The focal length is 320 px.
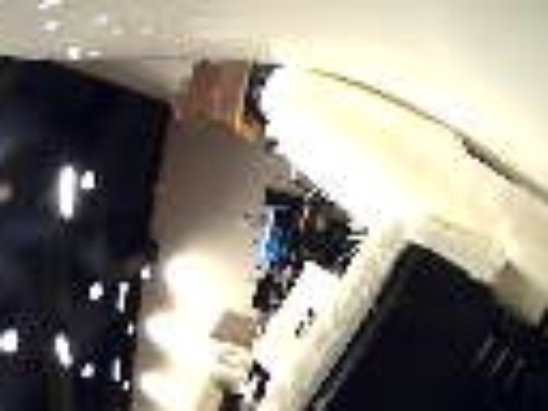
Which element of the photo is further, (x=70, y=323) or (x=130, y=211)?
(x=130, y=211)

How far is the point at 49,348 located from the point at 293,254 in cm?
395.5

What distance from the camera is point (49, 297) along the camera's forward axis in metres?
3.844

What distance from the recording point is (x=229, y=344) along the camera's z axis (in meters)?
5.542

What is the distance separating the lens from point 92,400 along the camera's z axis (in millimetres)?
4899

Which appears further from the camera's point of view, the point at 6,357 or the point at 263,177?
the point at 263,177

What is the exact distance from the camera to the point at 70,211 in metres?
3.953

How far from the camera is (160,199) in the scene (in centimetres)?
663.0

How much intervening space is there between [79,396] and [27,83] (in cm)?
513.3

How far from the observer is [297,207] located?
498.1cm

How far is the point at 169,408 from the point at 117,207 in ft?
14.529

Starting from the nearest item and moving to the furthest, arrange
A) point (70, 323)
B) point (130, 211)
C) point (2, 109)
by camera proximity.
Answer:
point (2, 109) → point (70, 323) → point (130, 211)

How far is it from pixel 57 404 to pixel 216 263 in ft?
12.793

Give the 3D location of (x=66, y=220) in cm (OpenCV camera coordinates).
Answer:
(-293.1, 11.9, 409.8)

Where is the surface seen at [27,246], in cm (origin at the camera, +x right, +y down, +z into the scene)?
(-307.7, 39.8, 339.7)

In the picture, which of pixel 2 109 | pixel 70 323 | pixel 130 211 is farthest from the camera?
pixel 130 211

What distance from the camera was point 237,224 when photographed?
624.8 cm

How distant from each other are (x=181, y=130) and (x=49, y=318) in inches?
177.87

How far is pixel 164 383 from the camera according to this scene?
6.011m

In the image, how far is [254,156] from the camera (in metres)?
6.409

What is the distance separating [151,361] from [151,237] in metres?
2.716

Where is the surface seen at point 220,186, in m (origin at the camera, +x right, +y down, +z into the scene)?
(-1.044, -0.398, 6.428)

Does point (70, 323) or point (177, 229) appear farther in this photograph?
point (177, 229)
